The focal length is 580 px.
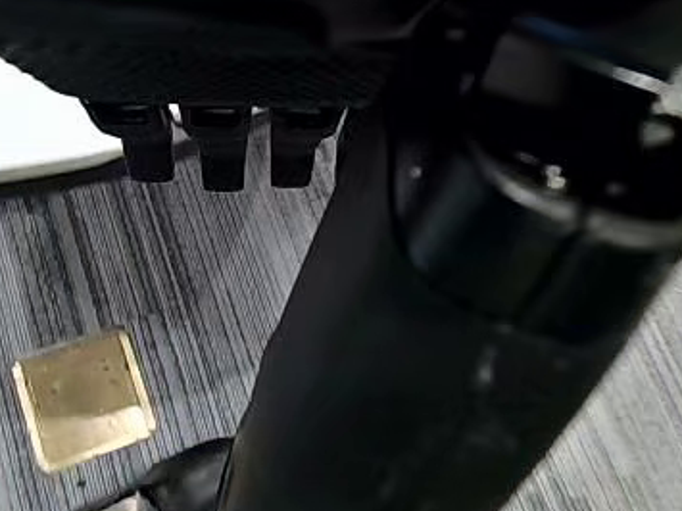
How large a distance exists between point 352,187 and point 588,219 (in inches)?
0.87

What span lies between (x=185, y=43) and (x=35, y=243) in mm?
657

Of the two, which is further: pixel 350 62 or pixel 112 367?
pixel 112 367

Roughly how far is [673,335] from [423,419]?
0.828 meters

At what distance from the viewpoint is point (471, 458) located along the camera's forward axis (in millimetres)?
62

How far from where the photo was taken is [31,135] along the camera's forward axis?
0.897ft

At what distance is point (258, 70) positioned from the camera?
0.067m

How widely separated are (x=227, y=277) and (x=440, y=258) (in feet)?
2.073

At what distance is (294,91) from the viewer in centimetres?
7.3

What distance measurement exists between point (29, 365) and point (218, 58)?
63.7cm

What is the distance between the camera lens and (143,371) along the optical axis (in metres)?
0.620

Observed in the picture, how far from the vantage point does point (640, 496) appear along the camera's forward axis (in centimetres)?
71.2

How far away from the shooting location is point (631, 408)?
29.07 inches

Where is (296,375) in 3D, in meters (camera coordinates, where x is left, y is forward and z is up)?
(0.005, 0.069, -0.014)

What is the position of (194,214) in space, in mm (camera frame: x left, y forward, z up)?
(174, 678, 49)

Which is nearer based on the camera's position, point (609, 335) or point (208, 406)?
point (609, 335)

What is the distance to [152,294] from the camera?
2.111 feet

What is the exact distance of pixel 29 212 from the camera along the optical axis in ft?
2.087

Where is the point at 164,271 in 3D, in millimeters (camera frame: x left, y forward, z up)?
(204, 653, -19)

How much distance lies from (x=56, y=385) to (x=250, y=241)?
26.7 cm

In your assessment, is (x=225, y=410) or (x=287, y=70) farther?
(x=225, y=410)
